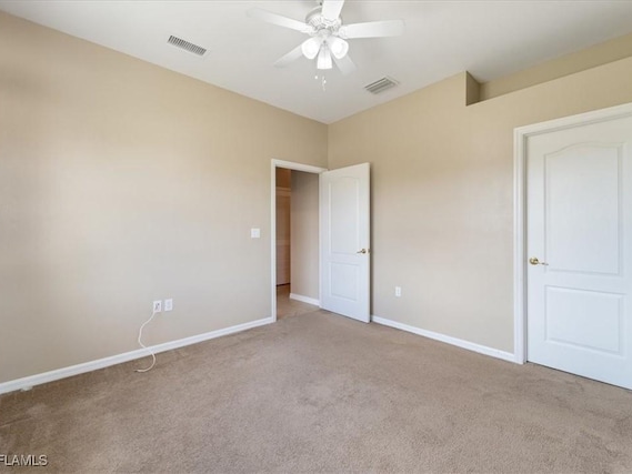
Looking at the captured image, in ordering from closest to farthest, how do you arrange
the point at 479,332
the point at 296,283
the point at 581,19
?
1. the point at 581,19
2. the point at 479,332
3. the point at 296,283

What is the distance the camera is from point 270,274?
12.5ft

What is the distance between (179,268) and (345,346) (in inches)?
76.0

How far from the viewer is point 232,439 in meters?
1.73

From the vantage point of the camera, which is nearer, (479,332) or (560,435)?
(560,435)

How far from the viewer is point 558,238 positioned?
2.44m

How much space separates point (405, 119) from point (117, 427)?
12.6ft

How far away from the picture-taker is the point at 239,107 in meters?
3.52

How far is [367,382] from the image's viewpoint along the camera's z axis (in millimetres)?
2324

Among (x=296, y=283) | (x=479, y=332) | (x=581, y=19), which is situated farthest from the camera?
(x=296, y=283)

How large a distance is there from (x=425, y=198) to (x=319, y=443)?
103 inches

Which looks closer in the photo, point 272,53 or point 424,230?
point 272,53

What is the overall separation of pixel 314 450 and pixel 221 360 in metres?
1.44

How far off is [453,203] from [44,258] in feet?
12.2

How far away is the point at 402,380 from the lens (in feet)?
7.70

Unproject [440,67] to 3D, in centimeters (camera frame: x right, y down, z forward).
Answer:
(125, -170, 286)

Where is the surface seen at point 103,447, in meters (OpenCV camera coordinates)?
(-1.19, 1.19, 1.68)

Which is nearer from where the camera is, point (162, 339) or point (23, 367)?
point (23, 367)

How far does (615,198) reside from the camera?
85.0 inches

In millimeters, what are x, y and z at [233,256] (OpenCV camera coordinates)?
(-970, 237, 3495)

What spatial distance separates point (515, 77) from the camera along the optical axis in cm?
293

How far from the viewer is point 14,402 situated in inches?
83.4

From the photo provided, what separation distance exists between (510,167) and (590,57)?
1.15 m
